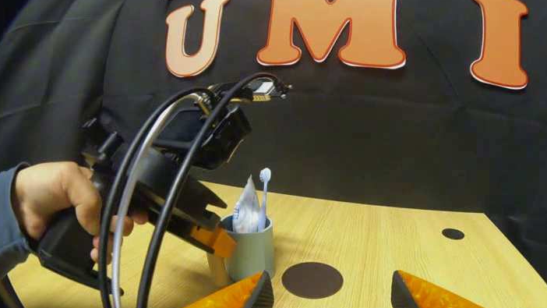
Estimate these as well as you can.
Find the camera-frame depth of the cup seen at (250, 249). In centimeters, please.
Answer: 31.1 cm
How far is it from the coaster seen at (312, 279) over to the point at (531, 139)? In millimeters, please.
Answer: 635 mm
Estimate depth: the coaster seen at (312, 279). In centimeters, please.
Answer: 32.9 cm
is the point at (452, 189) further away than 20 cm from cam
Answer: yes
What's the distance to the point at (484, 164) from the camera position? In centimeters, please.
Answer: 46.3 cm
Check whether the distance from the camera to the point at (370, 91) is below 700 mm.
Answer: yes
